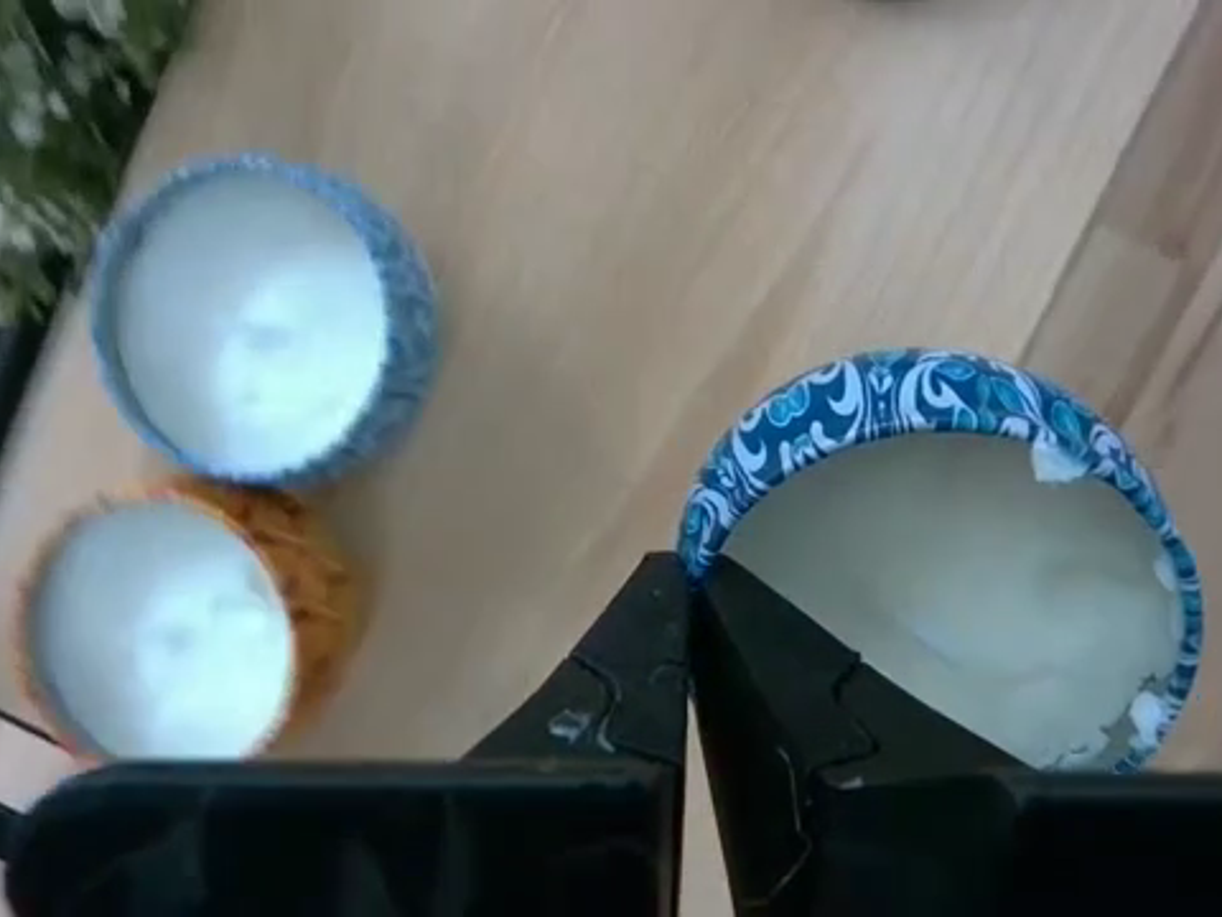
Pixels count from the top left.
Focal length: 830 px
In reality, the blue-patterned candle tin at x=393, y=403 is 6 cm wide.
